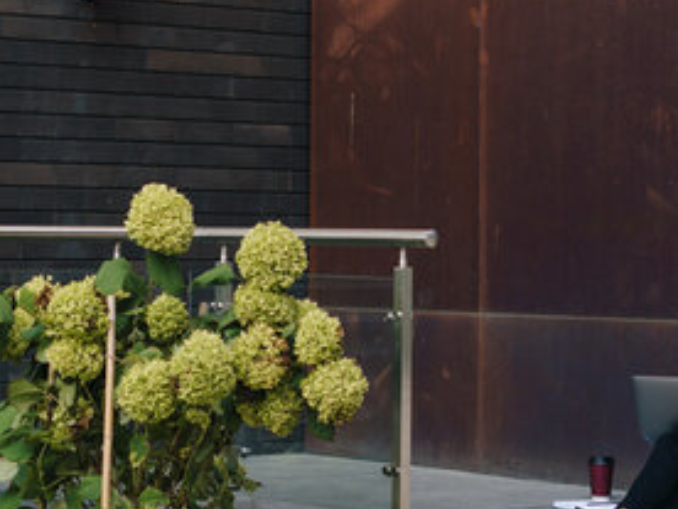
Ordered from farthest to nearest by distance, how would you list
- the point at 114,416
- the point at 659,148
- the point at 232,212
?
the point at 232,212 → the point at 659,148 → the point at 114,416

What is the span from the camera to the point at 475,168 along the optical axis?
9605 millimetres

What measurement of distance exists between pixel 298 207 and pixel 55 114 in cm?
161

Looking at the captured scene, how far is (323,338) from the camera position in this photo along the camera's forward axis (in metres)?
6.42

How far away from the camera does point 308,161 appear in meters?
10.7

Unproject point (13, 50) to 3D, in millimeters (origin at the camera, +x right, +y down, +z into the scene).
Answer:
(-1605, -1009, 9516)

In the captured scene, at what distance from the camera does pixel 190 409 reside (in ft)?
20.7

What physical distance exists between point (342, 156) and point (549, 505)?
283 centimetres

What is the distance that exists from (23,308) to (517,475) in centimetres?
349

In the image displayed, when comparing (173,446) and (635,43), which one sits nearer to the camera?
(173,446)

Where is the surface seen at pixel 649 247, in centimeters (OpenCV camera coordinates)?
(138, -3, 877)

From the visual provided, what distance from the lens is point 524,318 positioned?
9342 millimetres

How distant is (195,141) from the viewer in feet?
33.5

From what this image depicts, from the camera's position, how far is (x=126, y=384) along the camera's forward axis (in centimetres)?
619

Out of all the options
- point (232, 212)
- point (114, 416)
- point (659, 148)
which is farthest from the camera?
point (232, 212)

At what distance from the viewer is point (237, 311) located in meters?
6.59

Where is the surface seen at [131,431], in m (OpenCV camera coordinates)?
(-0.70, 0.59, 6.47)

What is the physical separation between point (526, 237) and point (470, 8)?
1201 mm

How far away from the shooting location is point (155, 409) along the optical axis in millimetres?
6164

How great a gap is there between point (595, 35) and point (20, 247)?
2899 mm

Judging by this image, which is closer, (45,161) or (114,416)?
(114,416)

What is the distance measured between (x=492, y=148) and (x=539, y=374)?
1.13 m

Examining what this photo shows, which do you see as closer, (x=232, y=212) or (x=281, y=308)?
(x=281, y=308)
